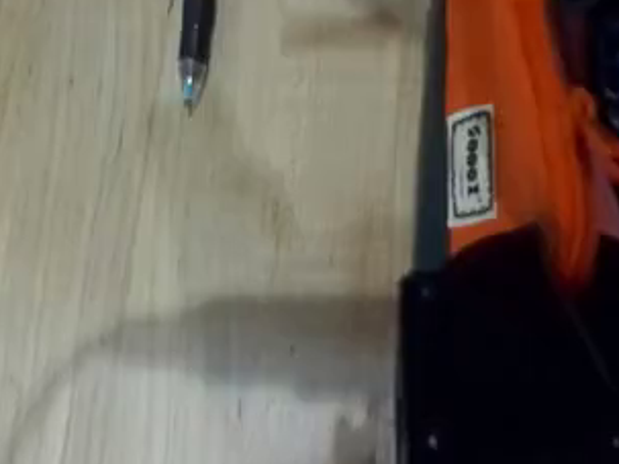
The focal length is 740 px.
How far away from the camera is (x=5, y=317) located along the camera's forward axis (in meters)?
0.275

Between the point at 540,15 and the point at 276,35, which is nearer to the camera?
the point at 540,15

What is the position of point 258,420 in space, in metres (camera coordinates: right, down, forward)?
(-0.017, 0.064, 0.261)

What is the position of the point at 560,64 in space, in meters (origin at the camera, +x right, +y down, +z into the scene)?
(0.062, -0.041, 0.176)

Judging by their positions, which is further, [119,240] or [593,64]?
[119,240]

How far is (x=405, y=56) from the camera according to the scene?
28.2cm

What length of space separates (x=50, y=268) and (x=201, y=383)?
0.226 ft

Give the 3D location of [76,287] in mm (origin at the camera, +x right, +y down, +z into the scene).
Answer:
(-82, 19, 275)

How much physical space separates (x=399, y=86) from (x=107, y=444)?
0.163m

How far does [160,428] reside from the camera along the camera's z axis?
26.3 cm

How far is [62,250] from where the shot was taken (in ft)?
0.914

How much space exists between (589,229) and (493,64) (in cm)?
5.2

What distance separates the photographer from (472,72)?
0.200 metres

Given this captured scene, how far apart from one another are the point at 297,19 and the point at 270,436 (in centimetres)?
15.5

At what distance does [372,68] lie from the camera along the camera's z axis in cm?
28.2

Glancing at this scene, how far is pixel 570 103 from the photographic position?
172 millimetres

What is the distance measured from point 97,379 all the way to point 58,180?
74mm

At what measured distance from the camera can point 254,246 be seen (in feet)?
0.895

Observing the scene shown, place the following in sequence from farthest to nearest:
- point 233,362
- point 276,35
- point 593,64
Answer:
1. point 276,35
2. point 233,362
3. point 593,64

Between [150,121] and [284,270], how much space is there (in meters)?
0.077

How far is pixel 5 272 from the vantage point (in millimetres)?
279

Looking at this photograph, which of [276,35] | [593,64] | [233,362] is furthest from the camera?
[276,35]
